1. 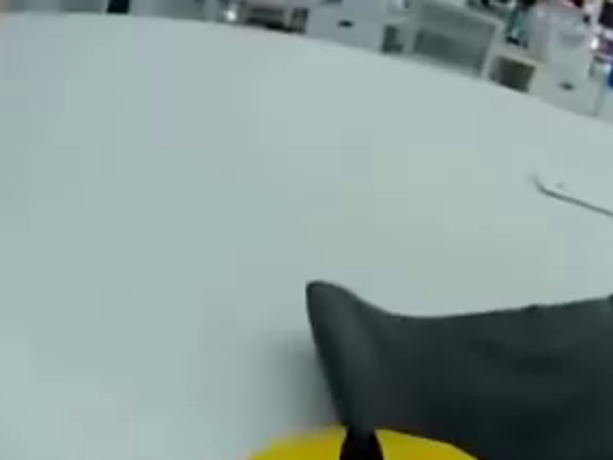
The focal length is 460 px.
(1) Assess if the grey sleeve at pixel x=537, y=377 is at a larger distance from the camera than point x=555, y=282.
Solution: No.
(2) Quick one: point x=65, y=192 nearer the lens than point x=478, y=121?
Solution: Yes.
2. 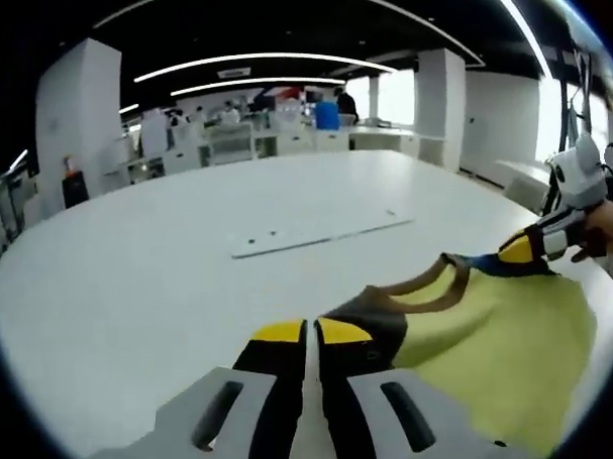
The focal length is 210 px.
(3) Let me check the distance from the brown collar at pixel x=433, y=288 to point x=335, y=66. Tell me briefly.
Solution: About 680.0 cm.
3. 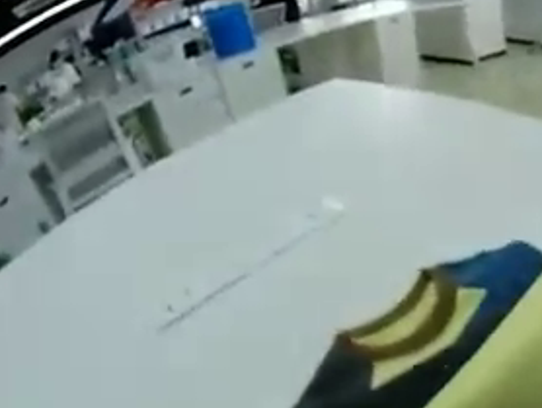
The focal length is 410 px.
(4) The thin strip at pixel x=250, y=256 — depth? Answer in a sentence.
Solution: I'd say 54.1 cm.
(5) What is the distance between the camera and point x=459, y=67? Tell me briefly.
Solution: Roughly 369.2 cm.
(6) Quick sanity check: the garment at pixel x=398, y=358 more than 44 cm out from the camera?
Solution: No.
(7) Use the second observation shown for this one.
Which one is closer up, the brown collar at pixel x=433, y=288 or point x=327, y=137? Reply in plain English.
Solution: The brown collar at pixel x=433, y=288, by the look of it.
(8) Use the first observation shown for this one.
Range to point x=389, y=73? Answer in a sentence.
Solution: It's about 76.2 cm away.
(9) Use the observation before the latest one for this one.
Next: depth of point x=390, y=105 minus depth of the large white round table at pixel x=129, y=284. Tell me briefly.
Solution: 433.4 cm behind.
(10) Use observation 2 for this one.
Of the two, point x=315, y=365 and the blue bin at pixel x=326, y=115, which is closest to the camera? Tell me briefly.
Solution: Should be point x=315, y=365.
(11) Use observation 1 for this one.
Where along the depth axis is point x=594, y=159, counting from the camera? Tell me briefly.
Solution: 55.2 cm.
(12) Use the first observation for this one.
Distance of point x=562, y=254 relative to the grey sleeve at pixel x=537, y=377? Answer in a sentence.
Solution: They're about 15.9 cm apart.
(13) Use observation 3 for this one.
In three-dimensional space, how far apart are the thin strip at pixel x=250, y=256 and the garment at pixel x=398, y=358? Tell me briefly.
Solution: Looks like 26.2 cm.
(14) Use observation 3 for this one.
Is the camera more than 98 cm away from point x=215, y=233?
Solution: No.
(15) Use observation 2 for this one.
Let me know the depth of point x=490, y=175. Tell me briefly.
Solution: About 308.4 cm from the camera.
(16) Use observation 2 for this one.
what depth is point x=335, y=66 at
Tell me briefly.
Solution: 492.3 cm.
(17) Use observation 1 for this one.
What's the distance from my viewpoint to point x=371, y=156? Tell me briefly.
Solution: Somewhere near 41.0 cm.
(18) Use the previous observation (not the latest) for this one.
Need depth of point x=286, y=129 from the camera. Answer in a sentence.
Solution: The depth is 203.6 cm.
